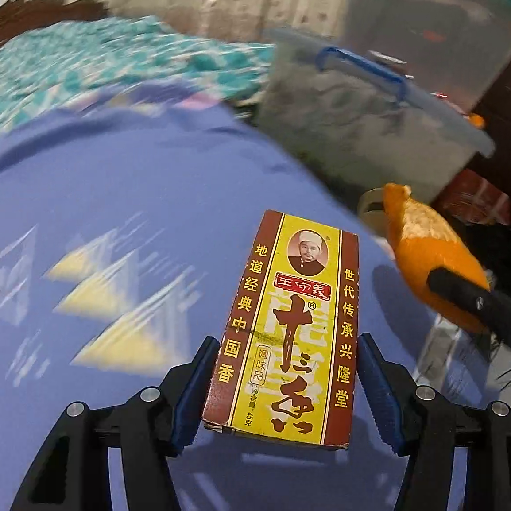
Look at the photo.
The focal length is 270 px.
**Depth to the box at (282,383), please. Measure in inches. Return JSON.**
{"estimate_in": 4}

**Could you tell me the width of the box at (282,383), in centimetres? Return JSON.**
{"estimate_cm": 6}

